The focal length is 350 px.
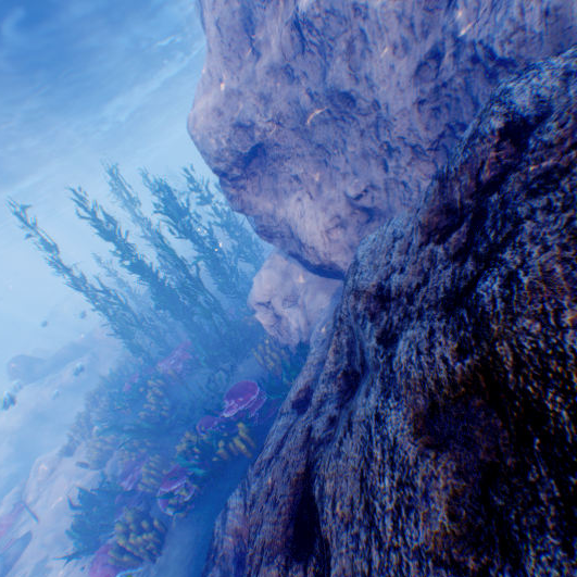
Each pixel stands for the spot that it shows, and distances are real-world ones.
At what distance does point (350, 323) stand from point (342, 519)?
1.69 m

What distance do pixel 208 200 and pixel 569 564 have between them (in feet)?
46.9

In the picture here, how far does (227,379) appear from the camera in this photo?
10.7 m

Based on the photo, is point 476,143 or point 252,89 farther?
point 252,89

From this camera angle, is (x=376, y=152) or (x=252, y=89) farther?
(x=252, y=89)

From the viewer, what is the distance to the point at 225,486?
7.20m

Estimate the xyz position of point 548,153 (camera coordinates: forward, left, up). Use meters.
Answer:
(1.87, -1.38, 0.71)

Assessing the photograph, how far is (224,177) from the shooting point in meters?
8.19

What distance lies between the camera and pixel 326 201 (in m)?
7.49

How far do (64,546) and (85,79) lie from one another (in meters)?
19.7

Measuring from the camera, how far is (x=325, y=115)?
6805mm

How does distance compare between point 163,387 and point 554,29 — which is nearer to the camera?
point 554,29

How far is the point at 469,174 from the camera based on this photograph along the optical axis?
2624 millimetres

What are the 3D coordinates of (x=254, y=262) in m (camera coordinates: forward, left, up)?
(15.15, 1.47, 1.14)

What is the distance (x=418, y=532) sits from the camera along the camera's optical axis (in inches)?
60.5

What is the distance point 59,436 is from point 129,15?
24870 millimetres

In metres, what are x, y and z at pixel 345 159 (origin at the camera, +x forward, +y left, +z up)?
(7.00, -1.13, 2.60)

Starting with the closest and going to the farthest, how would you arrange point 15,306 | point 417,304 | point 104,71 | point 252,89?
point 417,304 → point 252,89 → point 104,71 → point 15,306

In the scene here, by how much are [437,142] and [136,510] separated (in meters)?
10.2

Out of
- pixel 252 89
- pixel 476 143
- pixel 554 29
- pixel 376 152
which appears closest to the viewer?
pixel 476 143

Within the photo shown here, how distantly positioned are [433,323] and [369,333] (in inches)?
29.3

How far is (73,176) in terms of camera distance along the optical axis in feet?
115

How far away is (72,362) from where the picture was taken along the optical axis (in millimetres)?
25252
